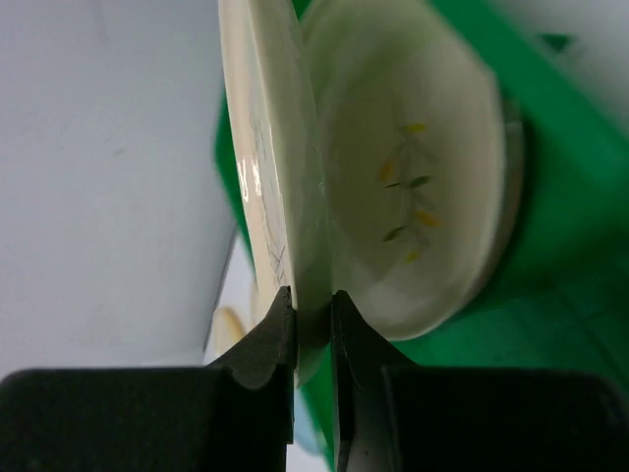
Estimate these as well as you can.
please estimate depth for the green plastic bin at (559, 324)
16.2 centimetres
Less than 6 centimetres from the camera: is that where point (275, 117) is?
No
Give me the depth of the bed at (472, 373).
There isn't a bed in this view.
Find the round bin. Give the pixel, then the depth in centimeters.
I can't answer that: there isn't a round bin in the photo.
